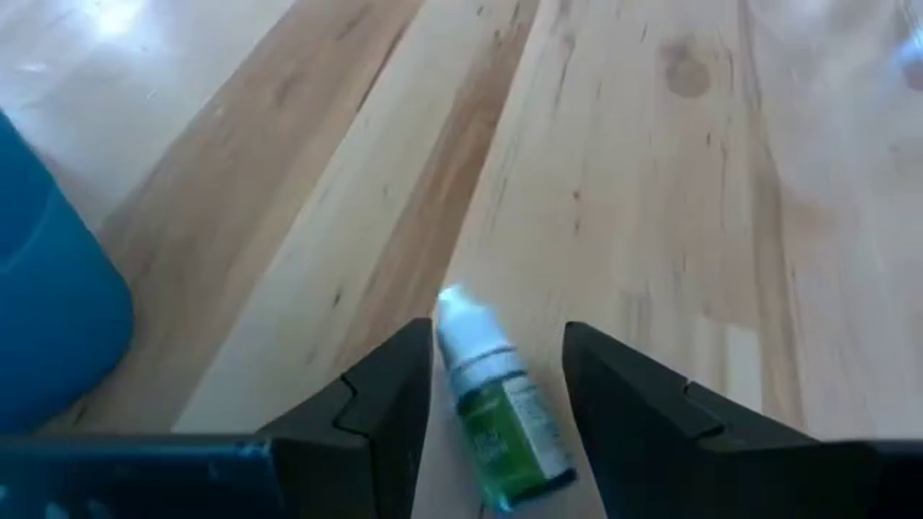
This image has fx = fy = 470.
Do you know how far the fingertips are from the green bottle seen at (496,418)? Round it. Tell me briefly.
About 2 centimeters.
